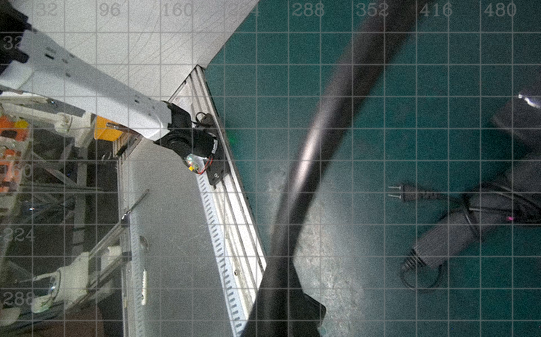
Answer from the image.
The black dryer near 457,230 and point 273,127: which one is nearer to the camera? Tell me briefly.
The black dryer near 457,230, by the look of it.

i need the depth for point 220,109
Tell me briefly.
56.5cm, roughly.

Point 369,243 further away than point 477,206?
yes

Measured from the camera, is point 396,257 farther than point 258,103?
no

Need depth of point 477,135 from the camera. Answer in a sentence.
It's 25.8cm away.

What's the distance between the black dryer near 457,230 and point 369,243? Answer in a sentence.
That's roughly 10.9cm.

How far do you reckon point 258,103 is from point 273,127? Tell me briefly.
approx 8.5cm

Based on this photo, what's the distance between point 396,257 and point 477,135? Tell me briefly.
Approximately 19.2cm.

